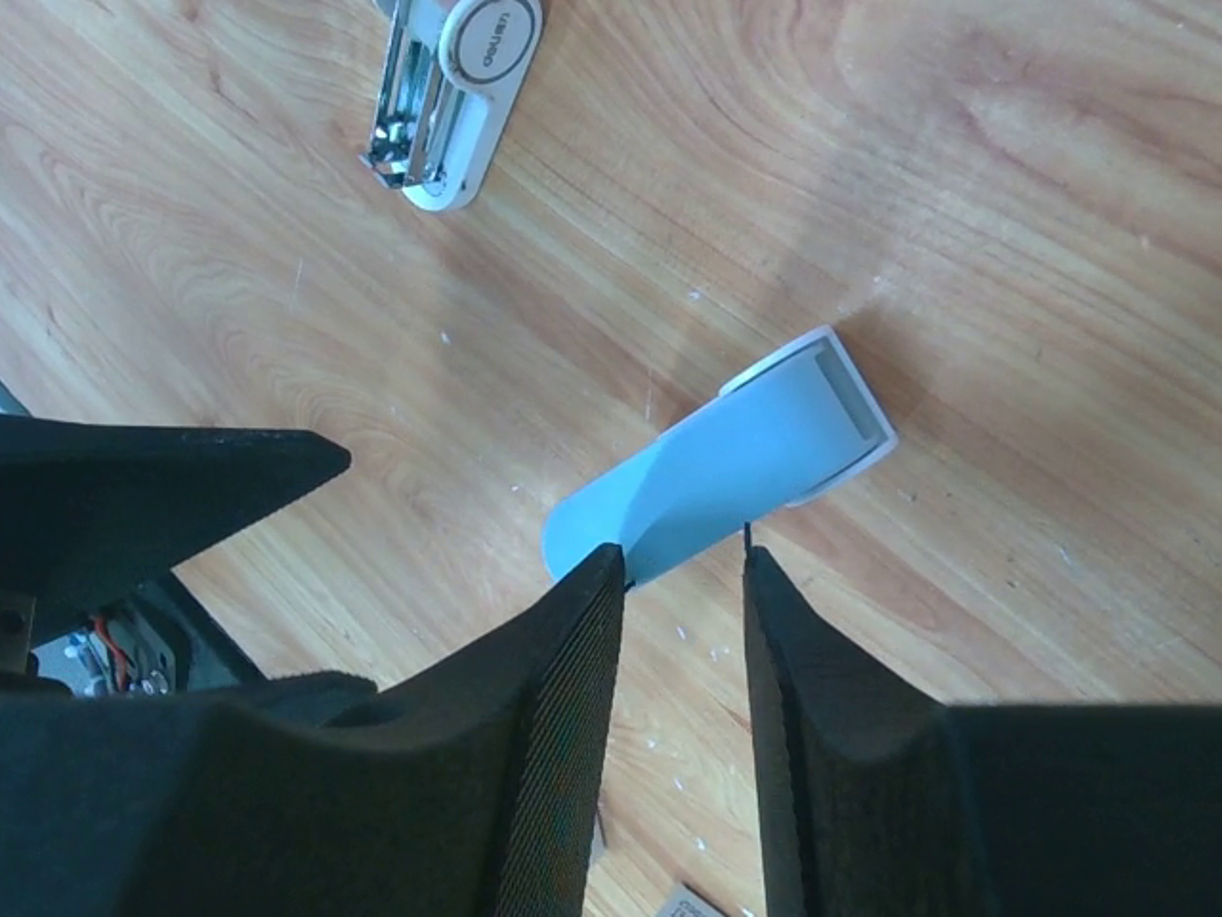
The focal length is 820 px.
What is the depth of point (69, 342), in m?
0.383
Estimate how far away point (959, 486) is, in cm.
16.5
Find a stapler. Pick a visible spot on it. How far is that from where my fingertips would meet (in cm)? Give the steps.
Where the fingertips would meet: at (681, 562), depth ≈ 14.9 cm
Stapler: at (461, 48), depth ≈ 17.0 cm
Forward = object depth − fingertip depth = 17.0 − 14.9 = 2.1 cm
Right of the fingertips ≈ -4.7 cm
Down from the fingertips ≈ -10.4 cm
Straight-line distance = √(forward² + right² + down²) = √(2.1² + (-4.7)² + (-10.4)²) = 11.6 cm
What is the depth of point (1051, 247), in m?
0.142
